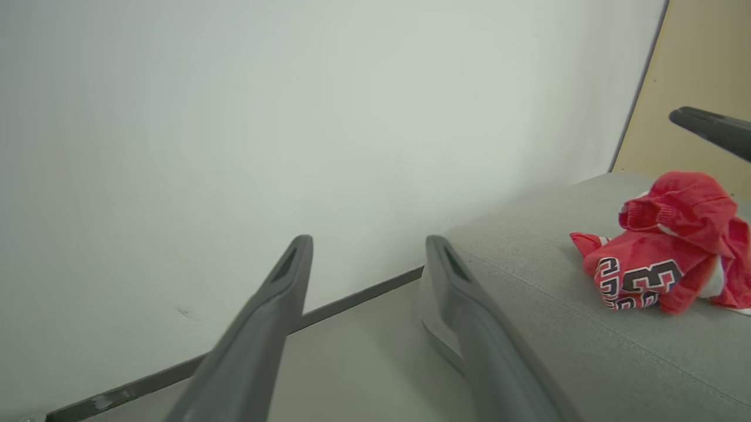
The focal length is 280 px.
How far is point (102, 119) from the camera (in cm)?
44.7
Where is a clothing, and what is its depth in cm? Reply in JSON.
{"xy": [682, 244], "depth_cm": 36.5}
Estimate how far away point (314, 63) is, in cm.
60.1
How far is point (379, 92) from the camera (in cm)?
71.0
